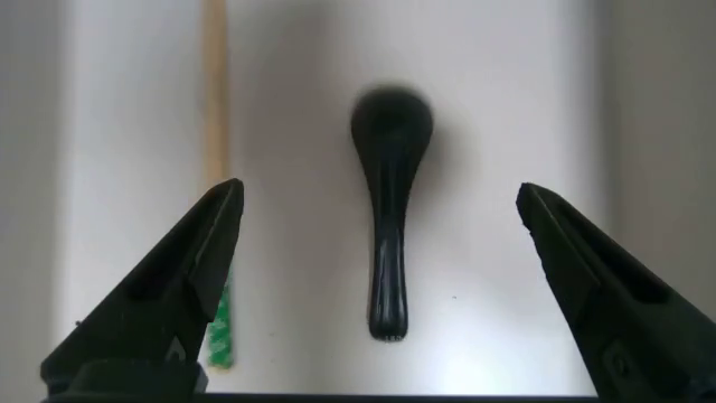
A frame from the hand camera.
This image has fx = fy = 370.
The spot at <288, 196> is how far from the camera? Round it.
Approx. 0.22 meters.

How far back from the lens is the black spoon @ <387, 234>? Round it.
Approx. 0.21 meters.

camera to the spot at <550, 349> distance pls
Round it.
Approx. 0.22 meters.

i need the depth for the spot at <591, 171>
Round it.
Approx. 0.22 meters.

